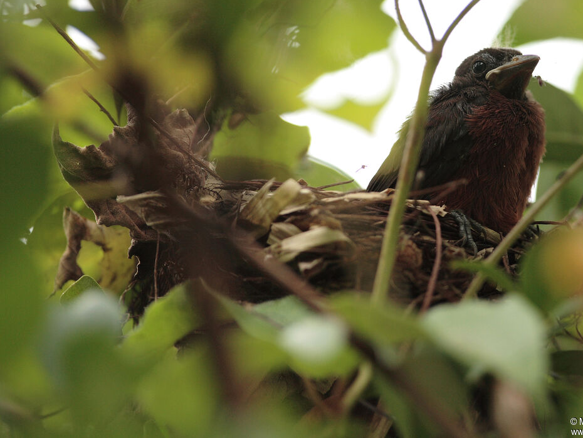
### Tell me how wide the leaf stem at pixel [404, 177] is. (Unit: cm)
Approx. 0.5cm

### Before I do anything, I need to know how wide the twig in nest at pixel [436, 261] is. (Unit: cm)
Approx. 0.2cm

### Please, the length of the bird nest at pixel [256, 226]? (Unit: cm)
Approx. 20.2cm

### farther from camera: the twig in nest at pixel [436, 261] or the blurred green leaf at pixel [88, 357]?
The twig in nest

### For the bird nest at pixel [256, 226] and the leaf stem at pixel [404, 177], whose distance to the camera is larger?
The bird nest

